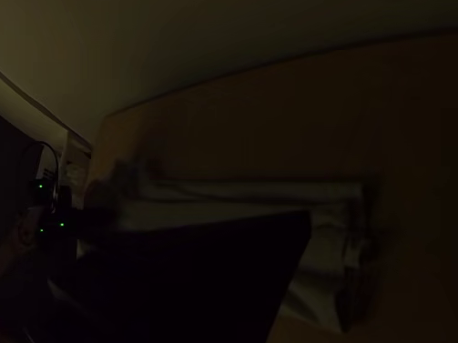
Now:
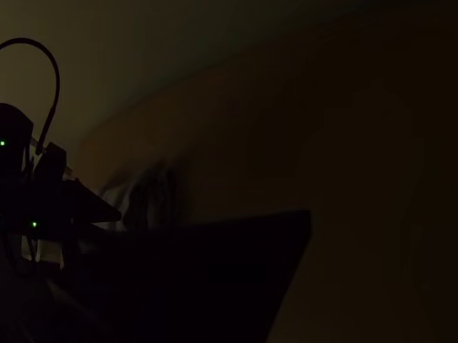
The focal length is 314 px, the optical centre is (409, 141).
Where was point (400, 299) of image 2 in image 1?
[434, 327]
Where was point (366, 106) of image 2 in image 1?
[416, 145]
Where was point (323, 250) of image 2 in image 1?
[368, 279]
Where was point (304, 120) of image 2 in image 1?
[353, 149]
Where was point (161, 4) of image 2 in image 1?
[200, 3]
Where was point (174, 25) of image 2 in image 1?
[212, 25]
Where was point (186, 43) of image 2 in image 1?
[224, 43]
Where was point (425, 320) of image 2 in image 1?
out of view
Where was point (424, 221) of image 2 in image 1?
out of view
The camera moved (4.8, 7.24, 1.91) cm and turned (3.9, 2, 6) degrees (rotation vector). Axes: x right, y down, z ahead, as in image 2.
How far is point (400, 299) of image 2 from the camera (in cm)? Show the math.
In image 1: (434, 327)
Lens distortion: too large to triangulate
Estimated depth ≈ 26.8 cm
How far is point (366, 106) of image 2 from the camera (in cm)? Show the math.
In image 1: (416, 145)
Lens distortion: small
Without the rotation = (416, 145) rotated by (-3.9, -2, -6) degrees = (407, 166)
Disparity in y = 166 - 106 = 60 px
Pixels from centre = 166 - 141 = 25 px
Depth = (focal length · move down - pixels from centre · move ahead) / disparity = (314 · 7.24 - 25 · 1.91) / 60 = (2273.36 - 47.75) / 60 = 2225.61 / 60 = 37.1 cm
